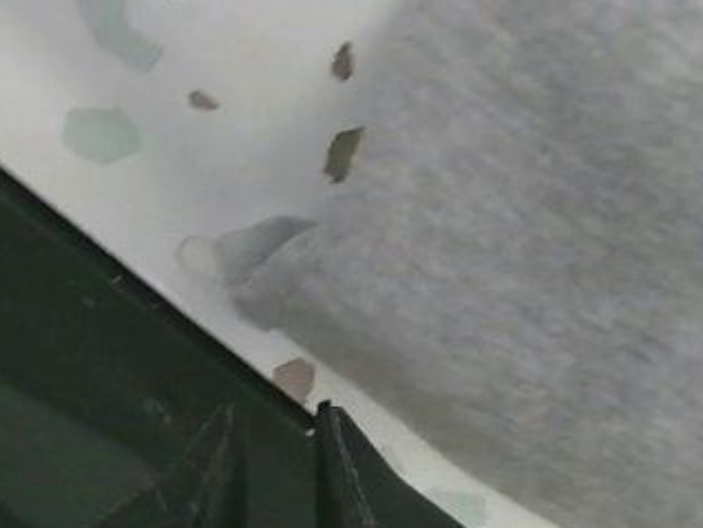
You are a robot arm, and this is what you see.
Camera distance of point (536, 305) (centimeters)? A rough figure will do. 16
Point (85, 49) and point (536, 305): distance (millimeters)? 89
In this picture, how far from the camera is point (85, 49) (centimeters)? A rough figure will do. 14
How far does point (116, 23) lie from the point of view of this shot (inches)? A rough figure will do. 6
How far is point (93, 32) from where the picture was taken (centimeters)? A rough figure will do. 14
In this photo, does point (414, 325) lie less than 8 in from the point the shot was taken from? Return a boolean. true
